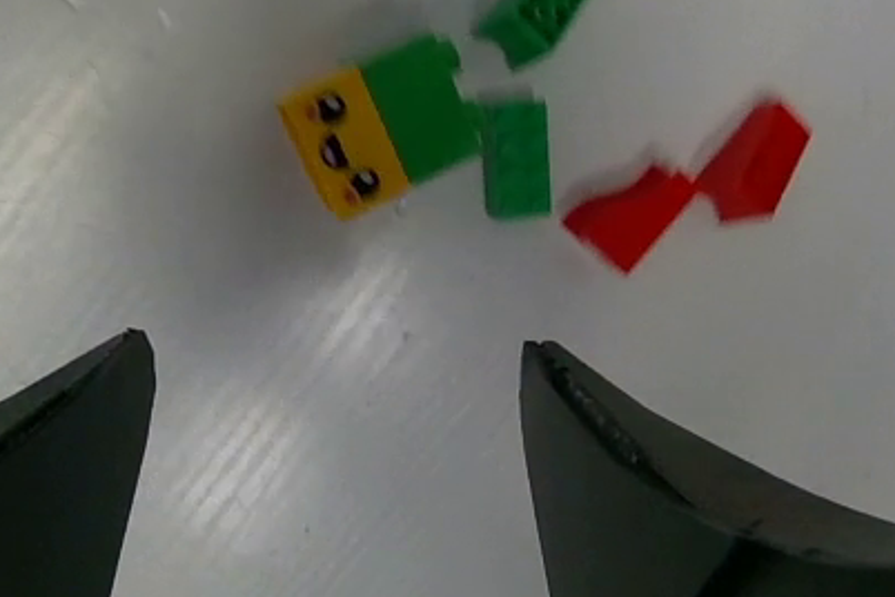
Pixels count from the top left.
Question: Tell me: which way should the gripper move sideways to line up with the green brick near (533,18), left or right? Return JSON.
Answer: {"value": "right"}

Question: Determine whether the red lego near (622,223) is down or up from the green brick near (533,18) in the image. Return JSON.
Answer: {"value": "down"}

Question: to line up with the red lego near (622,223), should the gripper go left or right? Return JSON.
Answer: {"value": "right"}

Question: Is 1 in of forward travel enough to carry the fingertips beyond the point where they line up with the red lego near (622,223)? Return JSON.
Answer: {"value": false}

